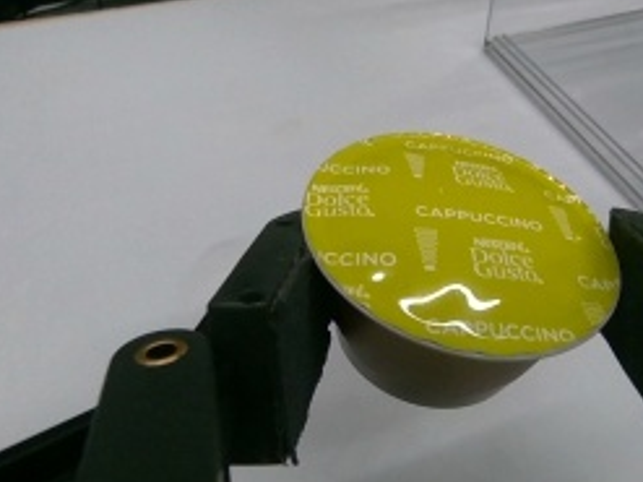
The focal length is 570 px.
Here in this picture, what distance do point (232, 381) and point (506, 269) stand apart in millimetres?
41

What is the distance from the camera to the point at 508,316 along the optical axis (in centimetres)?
7.4

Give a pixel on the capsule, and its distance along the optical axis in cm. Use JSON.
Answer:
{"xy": [459, 261], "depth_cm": 8.1}

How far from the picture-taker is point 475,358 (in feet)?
0.23

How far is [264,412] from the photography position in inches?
2.94

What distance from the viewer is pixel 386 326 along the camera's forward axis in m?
0.07

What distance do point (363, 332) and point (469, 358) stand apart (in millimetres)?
16

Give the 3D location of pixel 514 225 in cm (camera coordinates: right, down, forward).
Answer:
(3.1, -0.3, 8.8)

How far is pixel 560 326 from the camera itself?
7.4 cm

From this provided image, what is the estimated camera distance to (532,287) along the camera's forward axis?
0.258 feet

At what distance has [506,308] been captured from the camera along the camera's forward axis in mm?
75

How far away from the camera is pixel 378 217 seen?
3.43 inches

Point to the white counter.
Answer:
(55, 168)

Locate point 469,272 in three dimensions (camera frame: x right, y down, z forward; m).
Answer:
(0.022, 0.005, 0.080)
